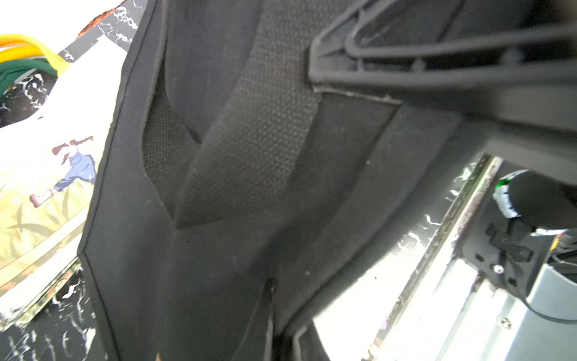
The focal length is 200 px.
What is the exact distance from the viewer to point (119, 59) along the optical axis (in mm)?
336

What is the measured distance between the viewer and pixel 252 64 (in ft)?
0.235

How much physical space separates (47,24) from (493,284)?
2.656 feet

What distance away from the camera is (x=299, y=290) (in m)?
0.069

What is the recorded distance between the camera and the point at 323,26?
0.205ft

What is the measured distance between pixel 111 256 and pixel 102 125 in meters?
0.223

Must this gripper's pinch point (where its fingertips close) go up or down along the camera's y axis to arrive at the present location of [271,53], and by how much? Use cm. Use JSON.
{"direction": "up", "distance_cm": 9.0}

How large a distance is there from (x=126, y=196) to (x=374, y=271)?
26.4cm

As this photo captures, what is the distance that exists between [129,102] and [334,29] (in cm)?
17.7

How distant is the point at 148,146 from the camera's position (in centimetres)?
13.6

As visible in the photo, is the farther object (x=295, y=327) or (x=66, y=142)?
(x=66, y=142)

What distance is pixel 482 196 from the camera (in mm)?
253

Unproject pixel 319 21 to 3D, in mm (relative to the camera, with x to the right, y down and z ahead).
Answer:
(11, -45, 63)

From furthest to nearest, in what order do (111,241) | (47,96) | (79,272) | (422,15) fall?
(47,96), (79,272), (111,241), (422,15)

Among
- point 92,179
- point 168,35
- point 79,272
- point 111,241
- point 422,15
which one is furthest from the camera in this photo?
point 92,179

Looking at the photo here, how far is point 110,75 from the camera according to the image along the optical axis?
32.7 cm

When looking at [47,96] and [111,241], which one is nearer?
[111,241]

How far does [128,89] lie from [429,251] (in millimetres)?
348

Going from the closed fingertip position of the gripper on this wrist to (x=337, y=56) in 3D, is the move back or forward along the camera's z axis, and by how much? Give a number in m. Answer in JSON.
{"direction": "back", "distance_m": 0.034}

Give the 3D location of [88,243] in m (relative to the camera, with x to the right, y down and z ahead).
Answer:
(-0.201, 0.065, 0.209)

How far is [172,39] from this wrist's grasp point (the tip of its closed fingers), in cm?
15.5

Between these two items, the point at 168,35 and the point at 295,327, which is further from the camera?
the point at 168,35

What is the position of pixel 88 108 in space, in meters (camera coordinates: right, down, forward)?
(-0.307, -0.100, 0.319)

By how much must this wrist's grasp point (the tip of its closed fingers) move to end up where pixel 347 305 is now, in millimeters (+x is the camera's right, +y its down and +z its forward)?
(74, 87, 133)

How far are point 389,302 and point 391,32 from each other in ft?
0.847

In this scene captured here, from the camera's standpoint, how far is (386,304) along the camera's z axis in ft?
0.742

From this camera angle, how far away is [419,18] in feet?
0.170
